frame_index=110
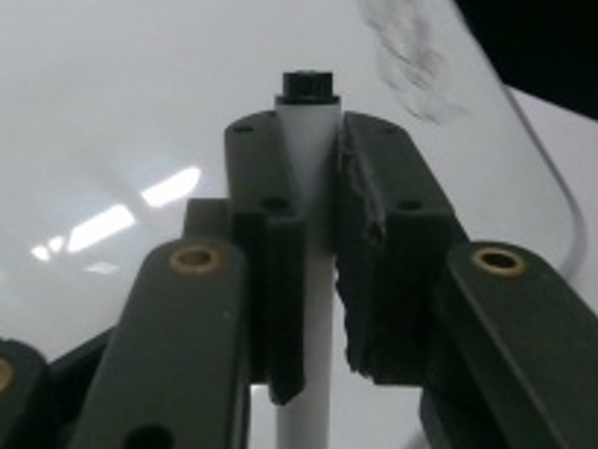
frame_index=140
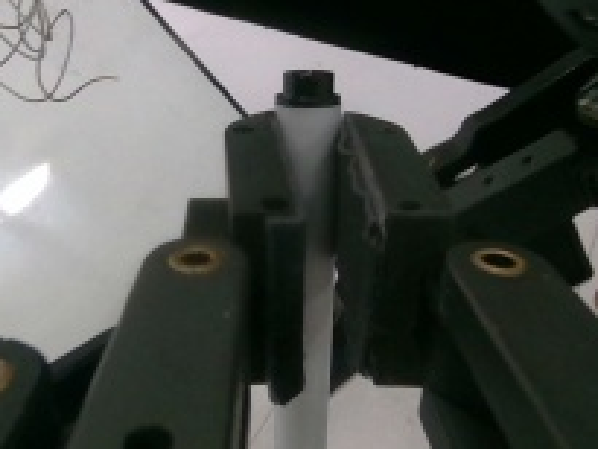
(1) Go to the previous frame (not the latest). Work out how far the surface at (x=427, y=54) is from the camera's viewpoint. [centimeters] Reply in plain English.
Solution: It's 33.3 cm away.
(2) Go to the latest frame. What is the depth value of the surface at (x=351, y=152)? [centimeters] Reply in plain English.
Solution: Maybe 10.6 cm.
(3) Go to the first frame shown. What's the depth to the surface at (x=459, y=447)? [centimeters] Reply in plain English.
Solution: I'd say 7.8 cm.
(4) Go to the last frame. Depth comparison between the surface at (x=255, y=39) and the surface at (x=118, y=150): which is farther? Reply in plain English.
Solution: Probably the surface at (x=255, y=39).
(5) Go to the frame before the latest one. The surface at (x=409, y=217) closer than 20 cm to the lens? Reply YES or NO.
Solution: YES
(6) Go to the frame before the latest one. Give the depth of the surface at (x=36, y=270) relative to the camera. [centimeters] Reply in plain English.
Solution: Approximately 19.3 cm.
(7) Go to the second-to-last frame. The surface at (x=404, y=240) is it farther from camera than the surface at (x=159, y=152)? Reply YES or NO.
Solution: NO
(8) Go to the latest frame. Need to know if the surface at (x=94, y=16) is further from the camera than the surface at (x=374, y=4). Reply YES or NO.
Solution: NO
